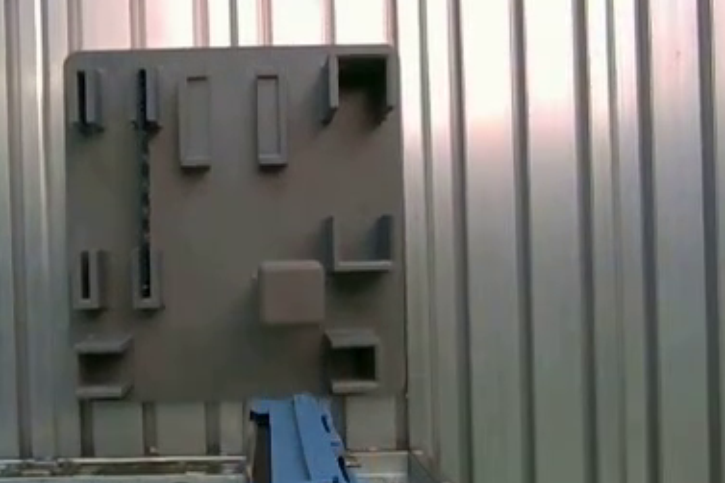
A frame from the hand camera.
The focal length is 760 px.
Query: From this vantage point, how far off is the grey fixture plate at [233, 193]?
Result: Maybe 0.465 metres.
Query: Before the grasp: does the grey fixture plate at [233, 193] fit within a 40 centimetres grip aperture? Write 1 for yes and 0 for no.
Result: 1
